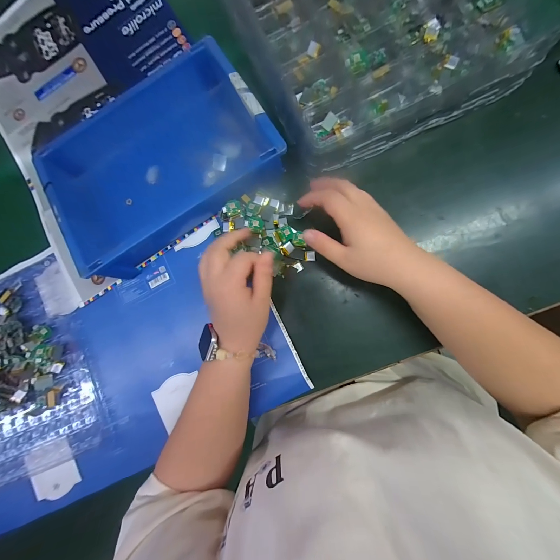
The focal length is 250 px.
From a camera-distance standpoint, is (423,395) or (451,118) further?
(451,118)

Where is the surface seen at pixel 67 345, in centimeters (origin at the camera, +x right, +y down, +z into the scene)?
(-31.9, 9.8, 36.9)

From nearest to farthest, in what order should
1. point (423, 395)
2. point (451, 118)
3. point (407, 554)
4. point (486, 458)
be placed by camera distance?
point (407, 554)
point (486, 458)
point (423, 395)
point (451, 118)

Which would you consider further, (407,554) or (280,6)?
(280,6)

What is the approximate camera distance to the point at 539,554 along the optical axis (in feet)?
0.468

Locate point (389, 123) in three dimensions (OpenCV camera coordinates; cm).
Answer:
(13.6, -19.5, 30.6)

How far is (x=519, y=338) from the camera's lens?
23.9 cm

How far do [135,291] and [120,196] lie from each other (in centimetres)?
14.3

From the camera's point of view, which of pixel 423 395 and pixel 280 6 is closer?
pixel 423 395

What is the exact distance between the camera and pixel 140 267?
0.372m

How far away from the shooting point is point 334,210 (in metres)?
0.264

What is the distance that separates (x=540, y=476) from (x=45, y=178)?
610 mm

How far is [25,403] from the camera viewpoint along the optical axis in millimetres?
366

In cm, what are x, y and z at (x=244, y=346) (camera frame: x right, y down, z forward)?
(-4.0, 7.5, 27.7)

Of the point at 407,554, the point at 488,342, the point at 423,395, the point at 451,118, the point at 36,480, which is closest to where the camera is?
the point at 407,554

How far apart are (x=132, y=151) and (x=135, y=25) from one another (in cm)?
24.9

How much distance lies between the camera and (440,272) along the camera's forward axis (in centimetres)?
25.1

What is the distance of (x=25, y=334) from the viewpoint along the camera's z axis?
367mm

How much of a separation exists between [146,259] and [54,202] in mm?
133

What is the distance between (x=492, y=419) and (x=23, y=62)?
0.891 meters

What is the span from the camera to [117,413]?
1.182 feet

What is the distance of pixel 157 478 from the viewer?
0.278 m

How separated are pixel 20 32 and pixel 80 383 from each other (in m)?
0.632
